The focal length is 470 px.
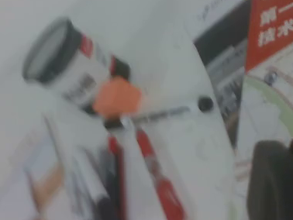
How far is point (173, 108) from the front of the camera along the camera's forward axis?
0.466 metres

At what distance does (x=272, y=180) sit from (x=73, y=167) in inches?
17.22

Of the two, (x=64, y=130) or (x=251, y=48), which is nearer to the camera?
(x=251, y=48)

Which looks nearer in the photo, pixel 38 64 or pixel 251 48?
pixel 251 48

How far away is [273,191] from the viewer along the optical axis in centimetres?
7.0

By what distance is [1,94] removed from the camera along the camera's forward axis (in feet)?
2.902

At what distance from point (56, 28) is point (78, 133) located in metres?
0.133

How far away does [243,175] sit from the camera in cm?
34.8

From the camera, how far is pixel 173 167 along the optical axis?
0.430 m

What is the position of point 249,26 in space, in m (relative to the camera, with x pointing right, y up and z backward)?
(0.090, 0.073, -0.419)

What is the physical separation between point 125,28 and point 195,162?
0.301 metres

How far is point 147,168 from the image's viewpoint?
45.6cm

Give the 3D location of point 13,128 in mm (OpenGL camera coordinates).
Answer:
(-215, -30, -746)

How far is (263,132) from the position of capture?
0.355m

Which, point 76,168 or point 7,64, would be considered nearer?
point 76,168

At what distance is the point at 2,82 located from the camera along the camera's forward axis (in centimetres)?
91.2

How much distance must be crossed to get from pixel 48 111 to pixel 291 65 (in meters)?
0.402
